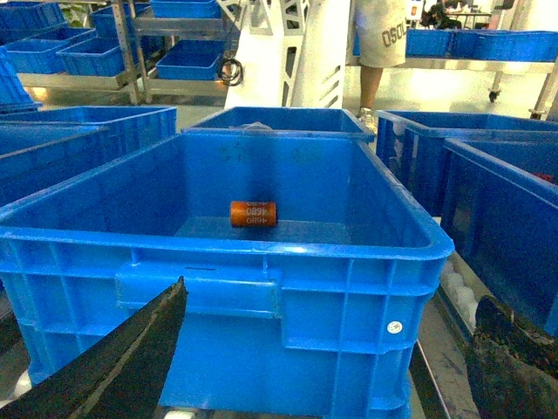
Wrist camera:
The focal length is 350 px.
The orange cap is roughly 4.2 centimeters across.
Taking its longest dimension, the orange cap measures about 7.7 centimeters.
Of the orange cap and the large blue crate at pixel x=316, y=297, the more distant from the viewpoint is the orange cap.
